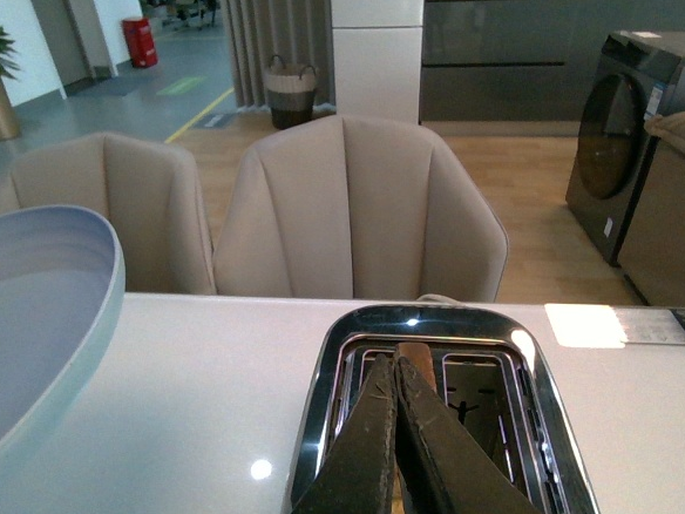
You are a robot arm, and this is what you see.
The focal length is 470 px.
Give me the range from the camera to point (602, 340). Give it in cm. It's about 58.2 cm away.
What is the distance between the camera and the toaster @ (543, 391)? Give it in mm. 278 mm.
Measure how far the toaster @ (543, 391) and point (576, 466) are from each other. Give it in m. Roughly 0.050 m.
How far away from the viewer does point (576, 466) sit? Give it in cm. Point (576, 466) sits about 23.6 cm away.
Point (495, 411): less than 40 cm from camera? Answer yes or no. Yes.
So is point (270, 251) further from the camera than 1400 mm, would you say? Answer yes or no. No.
